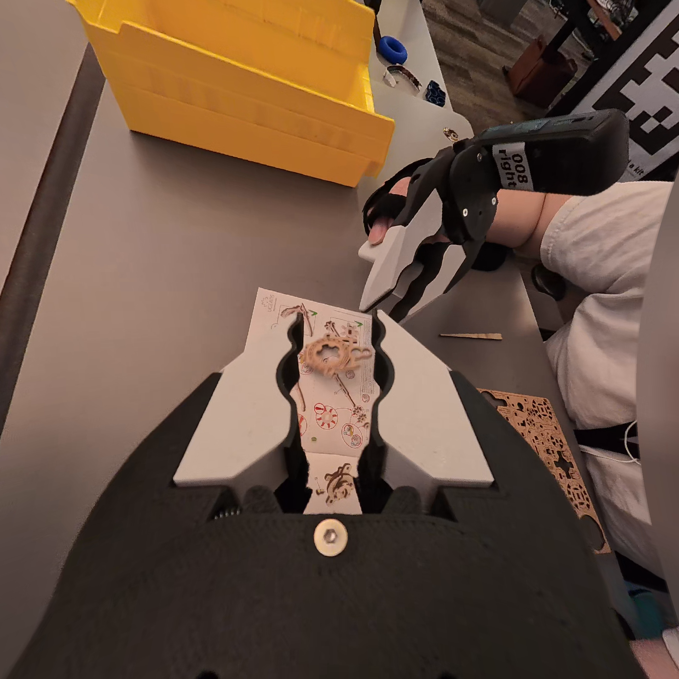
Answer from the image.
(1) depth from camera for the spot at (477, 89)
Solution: Estimated at 2.258 meters.
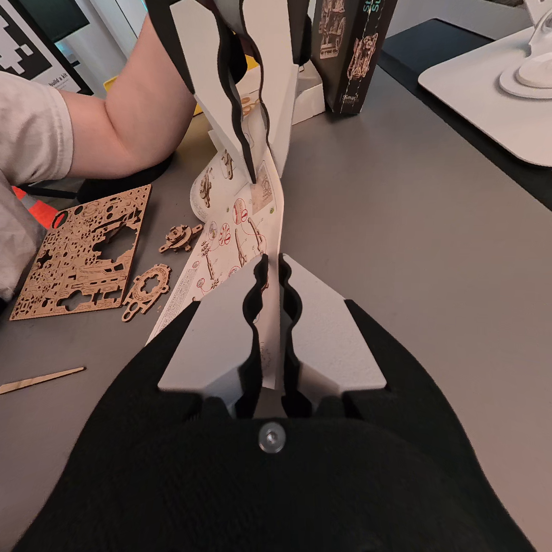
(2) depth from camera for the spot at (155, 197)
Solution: Estimated at 0.347 meters.
